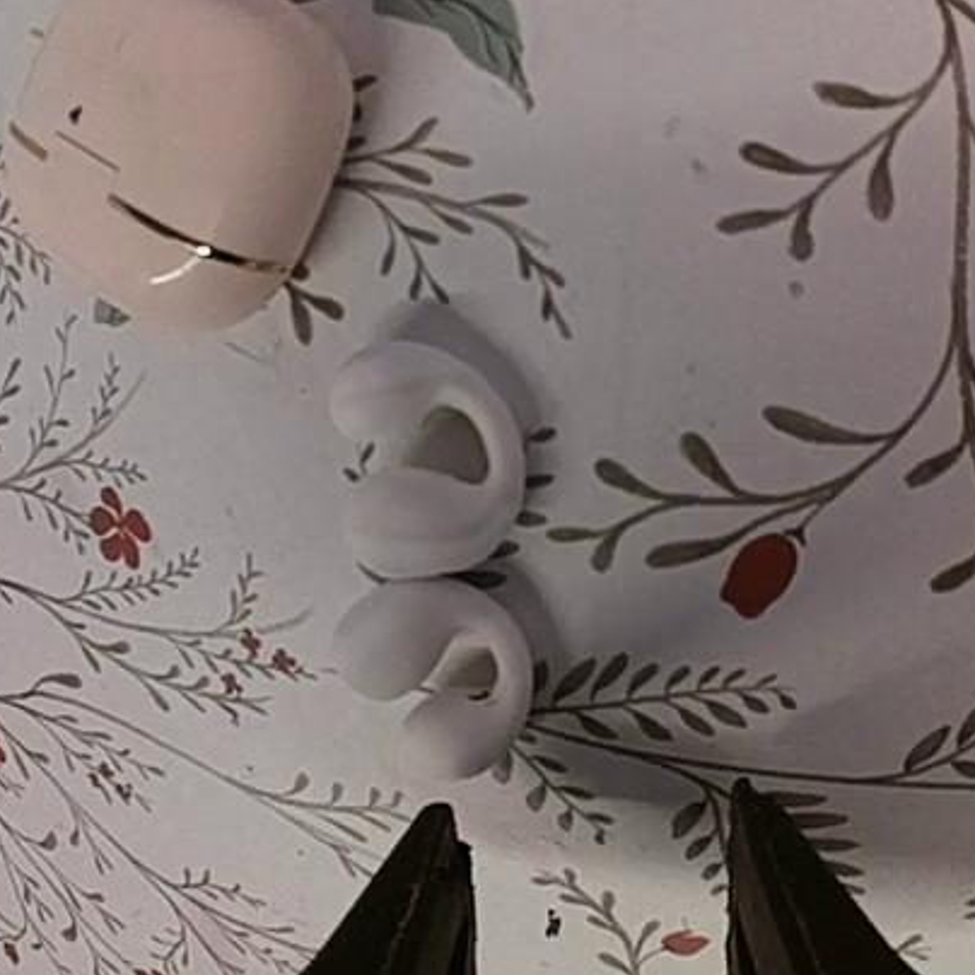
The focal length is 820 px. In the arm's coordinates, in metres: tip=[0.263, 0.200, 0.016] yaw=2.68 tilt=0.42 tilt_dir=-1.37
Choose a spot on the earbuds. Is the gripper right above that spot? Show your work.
Earbuds: pixel (425, 563)
Where the gripper would land: (617, 794)
Gap right in the picture: about -0.019 m
Gap up in the picture: about 0.036 m
Picture right, in the arm's axes = (cos(yaw), sin(yaw)) = (cos(2.68), sin(2.68)) = (-0.895, 0.445)
Picture up, in the arm's axes = (-sin(yaw), cos(yaw)) = (-0.445, -0.895)
Move = gap right * picture right + gap up * picture up = -0.019 * (-0.895, 0.445) + 0.036 * (-0.445, -0.895) = (0.001, -0.041) m
New position = tip + move = (0.263, 0.200) + (0.001, -0.041) = (0.264, 0.159) m
Distance to move = sqrt(0.001^2 + (-0.041)^2) = 0.041 m
Lined up (within 0.02 m)? 0.041 >= 0.02, so no
